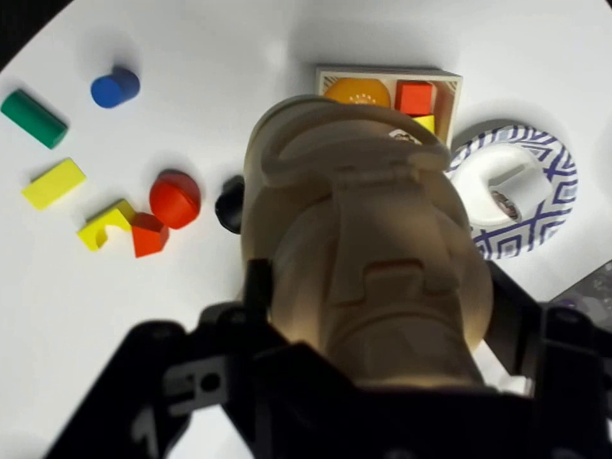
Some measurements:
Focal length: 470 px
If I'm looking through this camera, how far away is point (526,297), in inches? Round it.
About 5in.
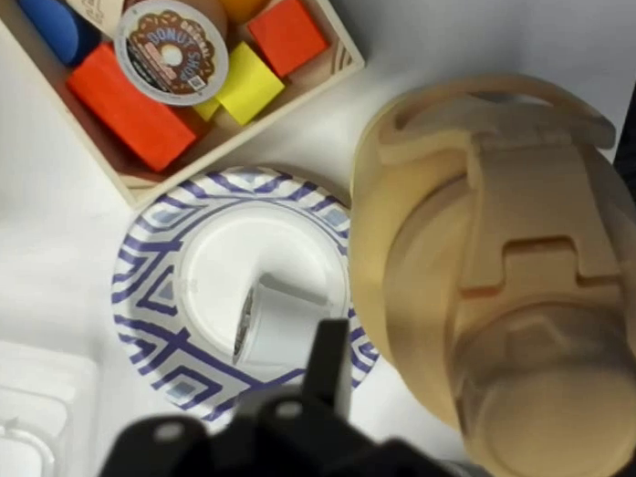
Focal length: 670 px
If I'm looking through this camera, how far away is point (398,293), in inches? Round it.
About 6in.
